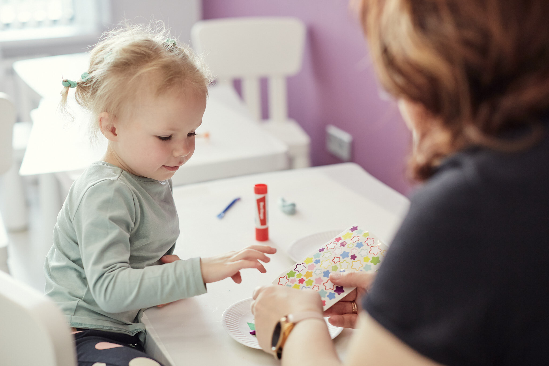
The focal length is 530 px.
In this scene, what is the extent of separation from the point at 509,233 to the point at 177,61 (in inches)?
26.5

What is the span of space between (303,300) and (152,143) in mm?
400

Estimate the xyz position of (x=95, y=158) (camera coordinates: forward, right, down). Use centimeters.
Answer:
(153, -51, -7)

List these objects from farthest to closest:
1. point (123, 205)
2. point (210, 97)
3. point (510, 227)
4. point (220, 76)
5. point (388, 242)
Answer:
point (220, 76)
point (210, 97)
point (388, 242)
point (123, 205)
point (510, 227)

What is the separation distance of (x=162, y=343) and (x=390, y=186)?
1715mm

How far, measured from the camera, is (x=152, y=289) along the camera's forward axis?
0.87 m

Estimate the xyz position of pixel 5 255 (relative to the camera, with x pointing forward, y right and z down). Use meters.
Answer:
(1.30, -0.65, 0.18)

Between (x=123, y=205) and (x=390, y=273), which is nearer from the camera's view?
(x=390, y=273)

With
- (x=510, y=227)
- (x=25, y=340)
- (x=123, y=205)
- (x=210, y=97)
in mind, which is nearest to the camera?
(x=510, y=227)

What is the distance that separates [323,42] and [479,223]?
7.72 feet

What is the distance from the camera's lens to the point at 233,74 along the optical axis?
8.57ft

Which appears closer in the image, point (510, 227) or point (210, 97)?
point (510, 227)

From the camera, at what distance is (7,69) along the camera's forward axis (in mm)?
3334

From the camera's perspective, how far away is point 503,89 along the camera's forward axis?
0.51 m

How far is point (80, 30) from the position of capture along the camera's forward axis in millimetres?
3617

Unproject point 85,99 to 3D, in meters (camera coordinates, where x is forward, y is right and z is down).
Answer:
(1.01, -0.36, -0.16)

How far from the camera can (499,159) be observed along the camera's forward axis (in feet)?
1.62

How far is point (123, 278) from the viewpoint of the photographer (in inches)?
33.8

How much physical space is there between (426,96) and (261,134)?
132 centimetres

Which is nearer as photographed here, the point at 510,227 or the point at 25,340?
the point at 510,227

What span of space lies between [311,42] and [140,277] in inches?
87.1

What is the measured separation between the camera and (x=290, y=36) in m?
2.60

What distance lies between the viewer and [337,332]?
90 cm
